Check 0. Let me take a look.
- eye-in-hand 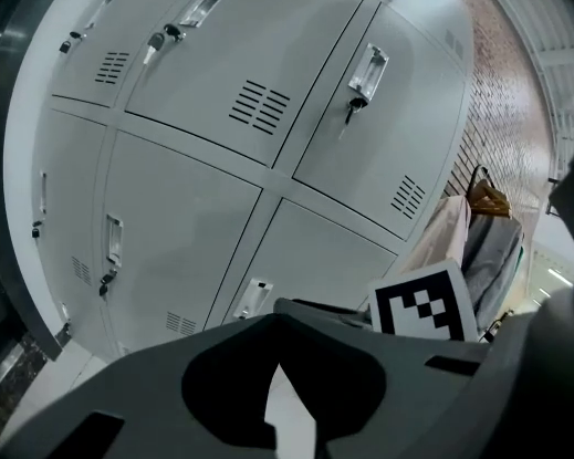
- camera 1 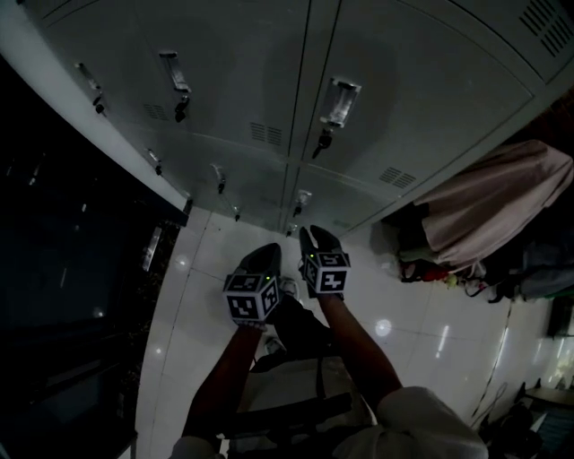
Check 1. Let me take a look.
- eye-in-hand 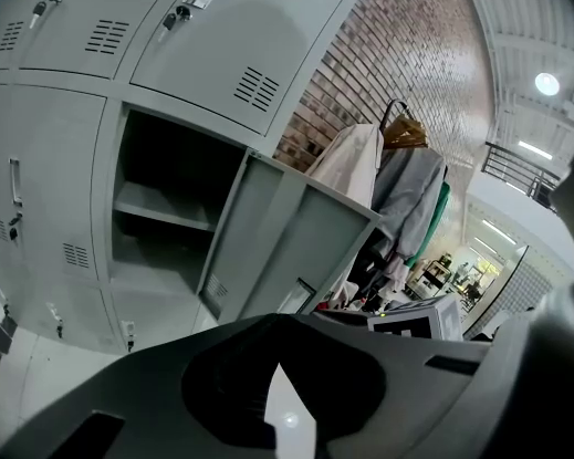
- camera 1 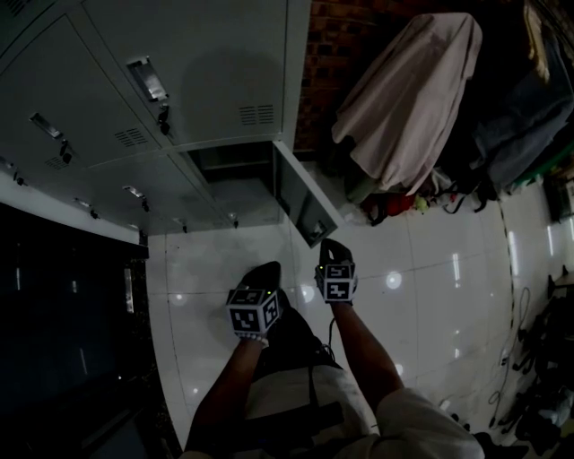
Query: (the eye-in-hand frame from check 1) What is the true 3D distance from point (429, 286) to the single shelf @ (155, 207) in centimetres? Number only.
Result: 440.8
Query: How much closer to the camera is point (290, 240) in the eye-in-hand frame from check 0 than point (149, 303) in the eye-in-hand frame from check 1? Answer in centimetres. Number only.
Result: 10.5
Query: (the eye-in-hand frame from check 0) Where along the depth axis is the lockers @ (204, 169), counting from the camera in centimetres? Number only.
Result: 21.0
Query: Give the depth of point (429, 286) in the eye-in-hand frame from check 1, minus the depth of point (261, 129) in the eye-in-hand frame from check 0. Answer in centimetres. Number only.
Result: 266.9
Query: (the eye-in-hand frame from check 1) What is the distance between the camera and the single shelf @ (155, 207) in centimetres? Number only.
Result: 32.6
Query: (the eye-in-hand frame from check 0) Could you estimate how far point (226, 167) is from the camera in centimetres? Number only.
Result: 21.3
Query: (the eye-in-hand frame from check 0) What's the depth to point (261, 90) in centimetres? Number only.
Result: 18.4
